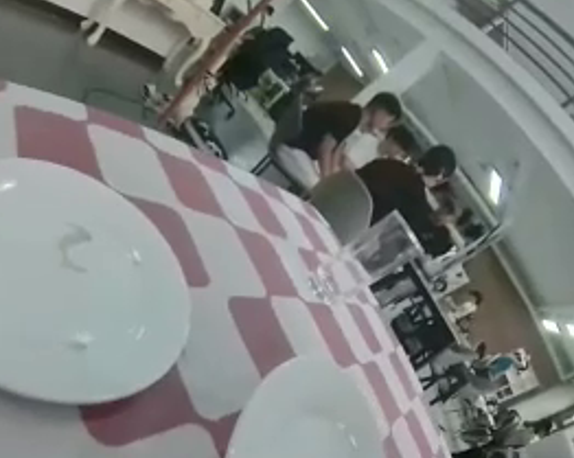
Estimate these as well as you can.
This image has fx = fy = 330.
With the spot at pixel column 14, row 264 as zero, what's the depth of the spot at pixel column 215, row 154? Answer: 2475 mm
depth check: the spot at pixel column 75, row 378 vs the spot at pixel column 18, row 261, which is farther Answer: The spot at pixel column 18, row 261
need distance the spot at pixel column 320, row 226 to the spot at pixel column 215, row 154 Answer: 2135 mm
